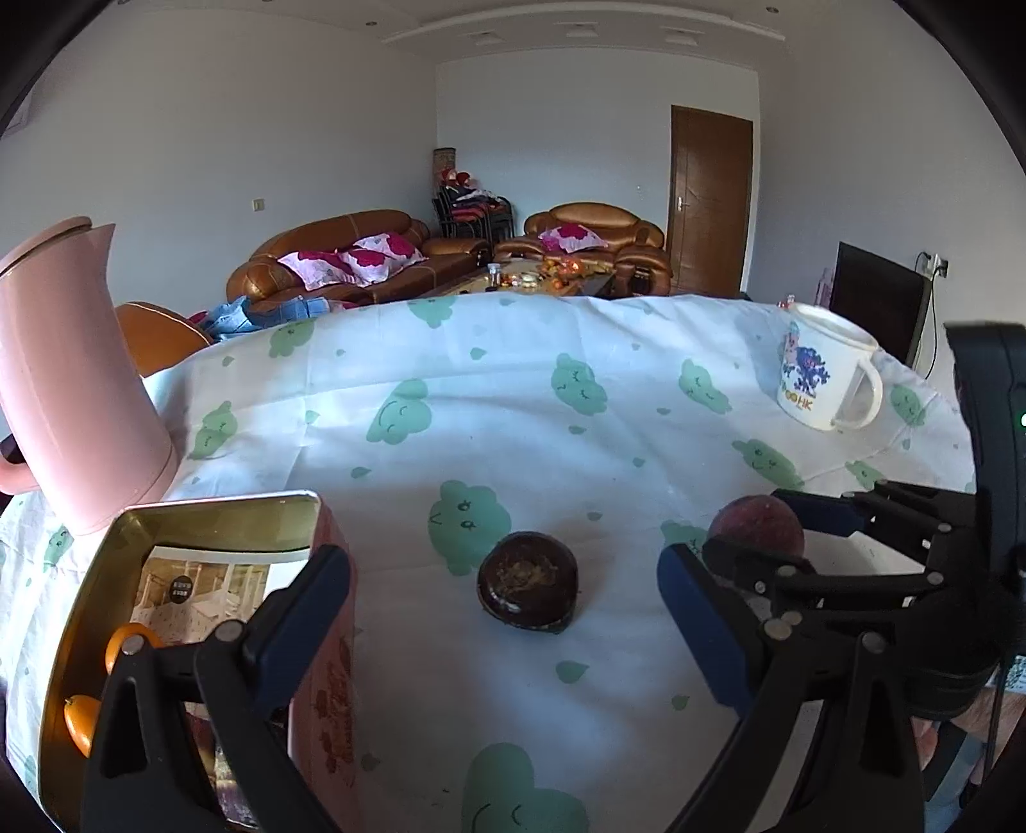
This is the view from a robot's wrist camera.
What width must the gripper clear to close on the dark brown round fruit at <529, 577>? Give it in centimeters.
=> Around 4.2 centimeters.
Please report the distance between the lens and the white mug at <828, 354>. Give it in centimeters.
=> Around 23.9 centimeters.
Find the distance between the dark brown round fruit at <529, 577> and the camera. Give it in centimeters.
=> Around 15.3 centimeters.
